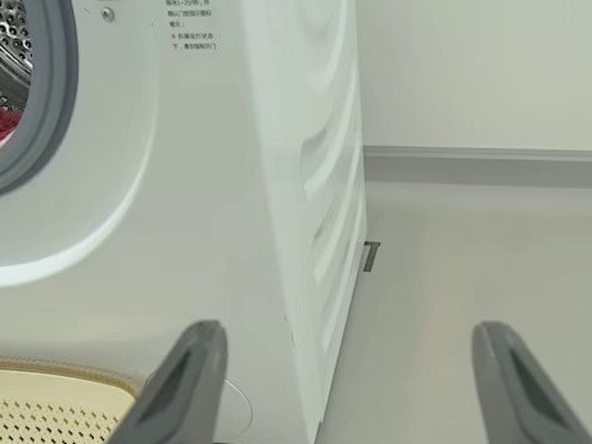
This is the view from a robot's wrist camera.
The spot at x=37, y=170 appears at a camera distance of 51.8 cm.
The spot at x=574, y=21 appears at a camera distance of 93.7 cm.
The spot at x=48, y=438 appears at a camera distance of 62.1 cm.
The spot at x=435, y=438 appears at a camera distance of 64.9 cm.
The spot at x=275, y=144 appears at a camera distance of 47.0 cm.
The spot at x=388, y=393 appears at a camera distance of 71.2 cm.
